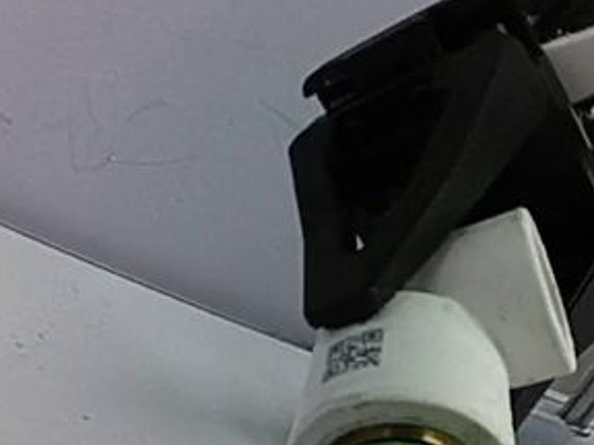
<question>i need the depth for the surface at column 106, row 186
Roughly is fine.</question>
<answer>Depth: 73 centimetres.</answer>
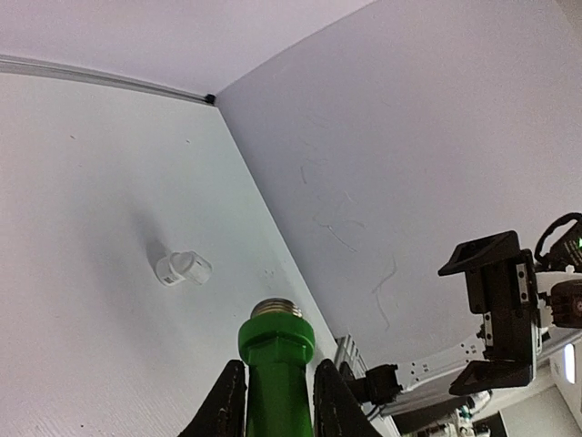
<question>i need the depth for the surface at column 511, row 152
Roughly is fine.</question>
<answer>Depth: 58 centimetres.</answer>
